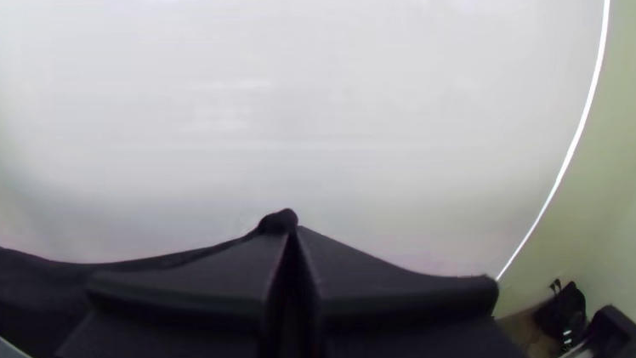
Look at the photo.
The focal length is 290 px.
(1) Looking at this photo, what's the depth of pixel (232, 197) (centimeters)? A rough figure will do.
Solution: 48 centimeters
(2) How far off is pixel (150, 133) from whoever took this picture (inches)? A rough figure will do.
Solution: 16 inches
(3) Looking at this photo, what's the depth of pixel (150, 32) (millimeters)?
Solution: 307 millimeters
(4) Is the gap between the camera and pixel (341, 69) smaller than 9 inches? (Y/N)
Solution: N
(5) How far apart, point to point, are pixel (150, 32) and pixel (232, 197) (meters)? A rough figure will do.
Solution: 0.30 meters
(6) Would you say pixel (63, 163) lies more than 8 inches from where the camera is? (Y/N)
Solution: Y
